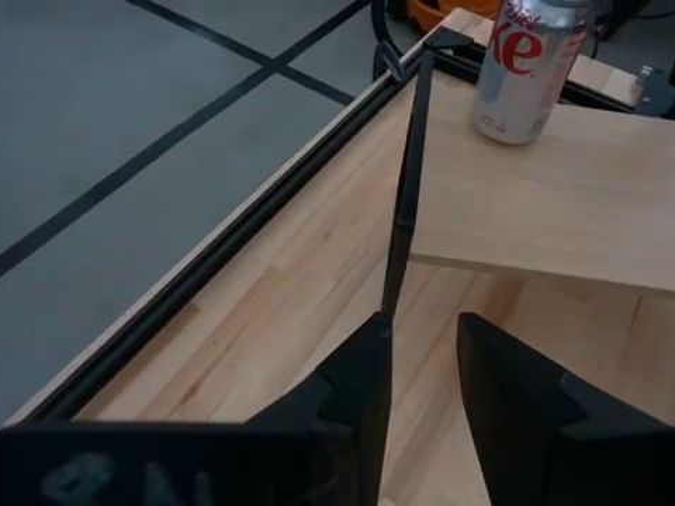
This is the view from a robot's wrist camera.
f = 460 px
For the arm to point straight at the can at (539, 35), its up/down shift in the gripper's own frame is 91 mm up.
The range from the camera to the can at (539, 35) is 297 mm.
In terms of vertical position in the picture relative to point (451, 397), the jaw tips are further up.
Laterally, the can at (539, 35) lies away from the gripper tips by 89 mm to the right.
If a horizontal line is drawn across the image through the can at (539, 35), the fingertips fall below it.
